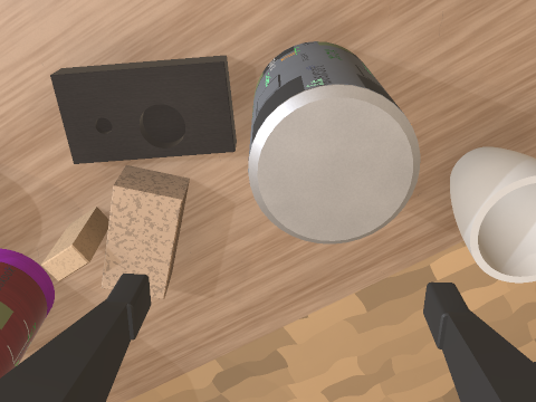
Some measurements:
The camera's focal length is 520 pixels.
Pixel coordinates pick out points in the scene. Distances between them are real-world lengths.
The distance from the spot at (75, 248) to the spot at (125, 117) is 82 mm.
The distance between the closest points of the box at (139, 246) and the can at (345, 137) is 57 mm.
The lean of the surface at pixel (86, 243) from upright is 0 deg.
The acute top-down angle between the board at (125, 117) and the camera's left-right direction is 5 deg.
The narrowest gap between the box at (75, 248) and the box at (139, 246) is 5 mm.
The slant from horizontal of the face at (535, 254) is 86 deg.
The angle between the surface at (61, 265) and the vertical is 90 deg.
